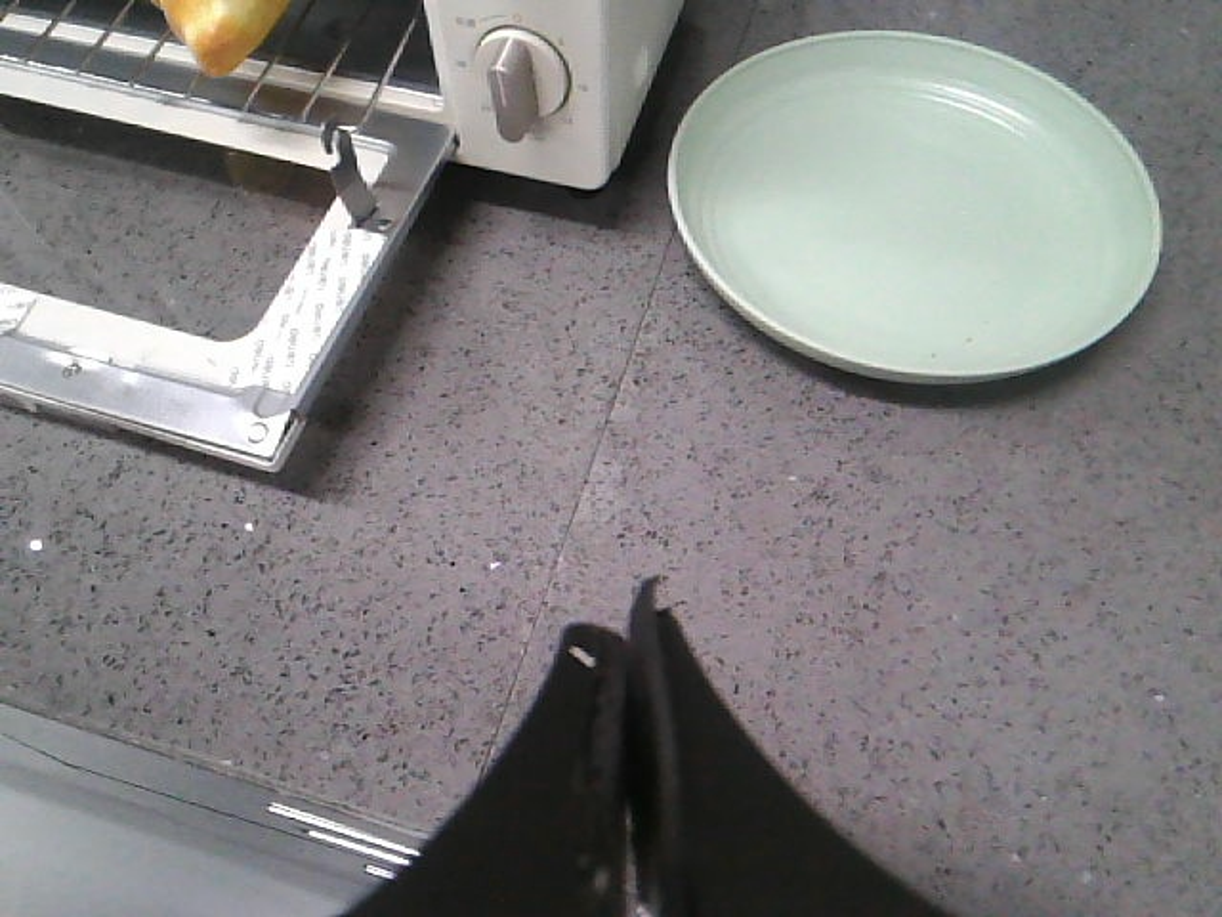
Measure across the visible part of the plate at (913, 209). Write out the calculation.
True span ≈ 19.4 cm
Opposite edges: (673, 208), (1158, 208)
Apparent span = 1158 - 673 = 485 px
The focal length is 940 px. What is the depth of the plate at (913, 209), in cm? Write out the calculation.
Depth = focal length × true span / apparent span = 940 × 19.4 / 485 = 37.6 cm
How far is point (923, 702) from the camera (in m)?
0.302
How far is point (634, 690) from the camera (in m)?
0.095
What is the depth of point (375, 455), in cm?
35.1
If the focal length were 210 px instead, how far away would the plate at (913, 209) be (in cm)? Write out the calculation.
Depth = focal length × true span / apparent span = 210 × 19.4 / 485 = 8.4 cm
